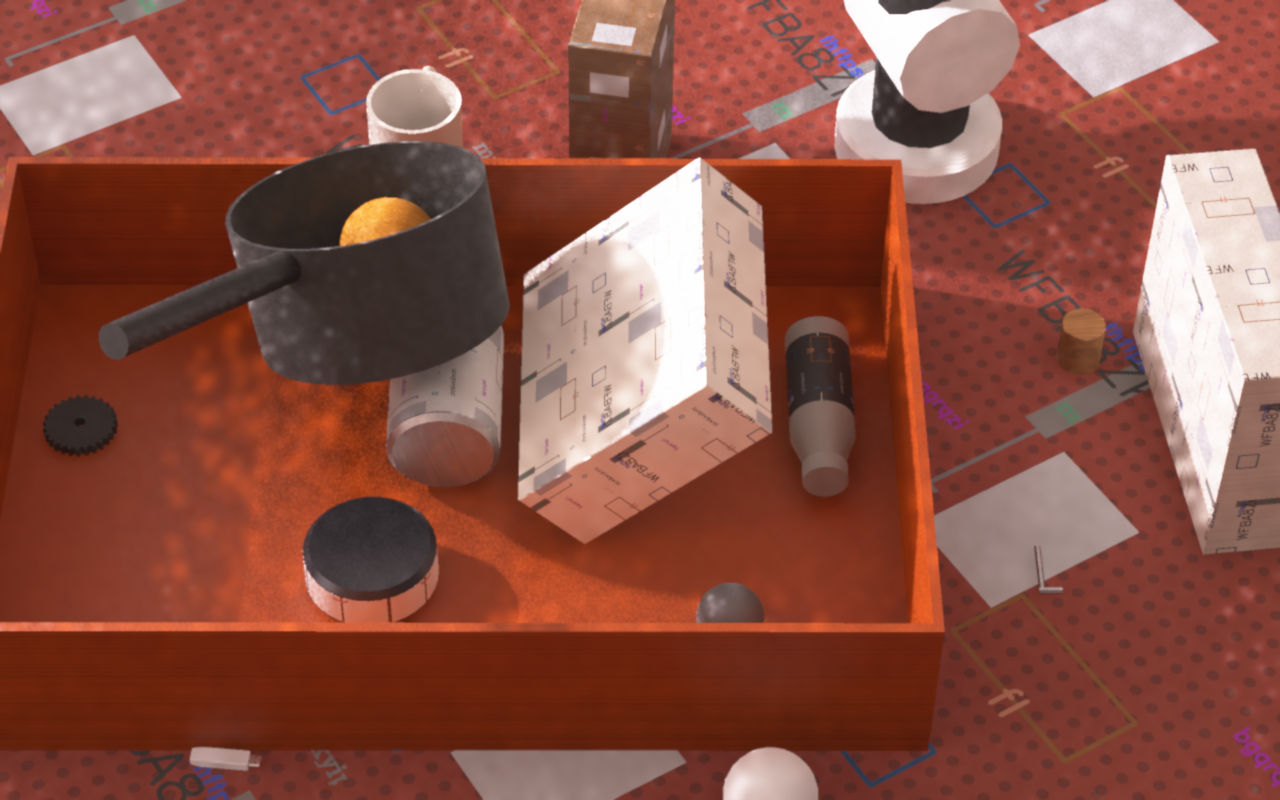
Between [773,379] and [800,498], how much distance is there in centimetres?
10.7

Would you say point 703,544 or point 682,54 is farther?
point 682,54

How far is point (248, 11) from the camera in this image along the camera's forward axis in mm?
2326

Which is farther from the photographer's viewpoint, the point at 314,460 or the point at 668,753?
the point at 314,460

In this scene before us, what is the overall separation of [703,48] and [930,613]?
648 mm

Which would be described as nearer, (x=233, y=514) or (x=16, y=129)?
(x=233, y=514)

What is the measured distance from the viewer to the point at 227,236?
82.38 inches

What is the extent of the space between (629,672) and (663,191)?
1.172 feet

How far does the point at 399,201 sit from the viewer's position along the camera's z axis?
2003 millimetres

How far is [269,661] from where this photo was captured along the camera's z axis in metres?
1.801

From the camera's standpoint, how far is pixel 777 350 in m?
2.092

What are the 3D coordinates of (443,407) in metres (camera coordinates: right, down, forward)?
(-0.126, 0.005, 1.955)

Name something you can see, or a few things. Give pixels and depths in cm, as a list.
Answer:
- pot (352, 288): 188.9 cm
- hex key (1041, 574): 196.2 cm

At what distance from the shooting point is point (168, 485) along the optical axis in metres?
2.006

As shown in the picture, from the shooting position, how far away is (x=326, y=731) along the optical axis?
6.084 feet

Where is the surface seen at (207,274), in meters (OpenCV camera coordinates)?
(-0.301, -0.087, 2.120)

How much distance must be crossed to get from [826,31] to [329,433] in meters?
0.541

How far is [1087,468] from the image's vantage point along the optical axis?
2.027m
